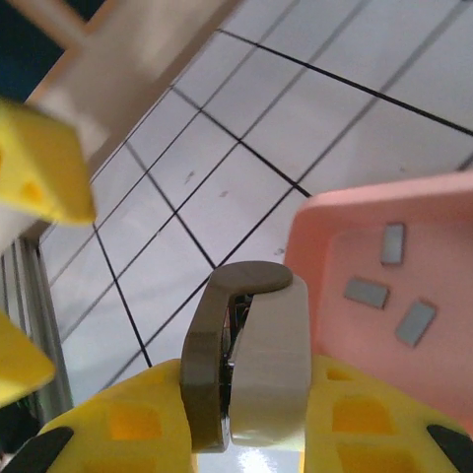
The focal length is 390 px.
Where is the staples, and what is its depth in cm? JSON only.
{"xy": [366, 292], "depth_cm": 25.0}
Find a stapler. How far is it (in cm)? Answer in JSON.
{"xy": [247, 365], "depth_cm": 7.7}
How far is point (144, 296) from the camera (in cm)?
38.7
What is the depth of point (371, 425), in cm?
6.3
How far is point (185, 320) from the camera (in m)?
0.340
